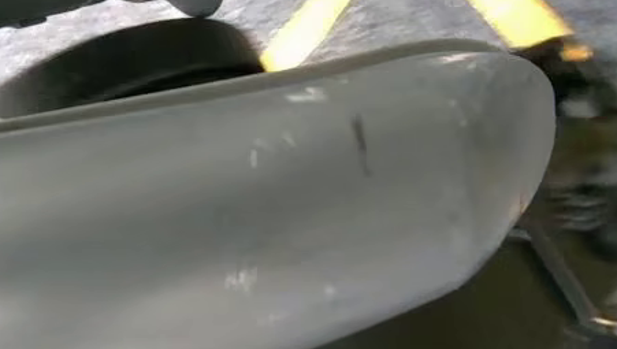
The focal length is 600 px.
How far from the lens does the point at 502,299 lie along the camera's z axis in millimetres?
162

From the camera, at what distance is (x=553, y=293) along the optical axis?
0.560 ft

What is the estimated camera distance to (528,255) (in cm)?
17.3

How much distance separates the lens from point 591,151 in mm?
194

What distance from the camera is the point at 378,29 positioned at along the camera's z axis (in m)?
0.66

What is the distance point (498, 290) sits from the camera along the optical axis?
0.16m

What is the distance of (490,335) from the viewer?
0.16 meters

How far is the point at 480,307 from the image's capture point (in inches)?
6.22
